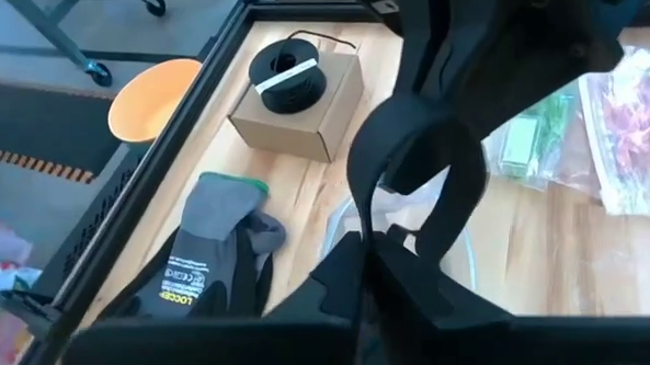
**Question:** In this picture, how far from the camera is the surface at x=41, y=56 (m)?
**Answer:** Approx. 2.334 m

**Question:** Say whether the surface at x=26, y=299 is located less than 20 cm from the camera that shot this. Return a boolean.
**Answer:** False

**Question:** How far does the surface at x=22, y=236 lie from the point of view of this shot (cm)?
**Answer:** Approx. 156.8 cm

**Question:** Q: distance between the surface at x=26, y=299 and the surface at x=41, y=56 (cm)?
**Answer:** Approx. 269.2 cm

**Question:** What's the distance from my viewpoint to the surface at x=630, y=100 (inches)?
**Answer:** Approx. 11.6 in

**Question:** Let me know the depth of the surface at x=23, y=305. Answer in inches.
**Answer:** Approx. 12.9 in

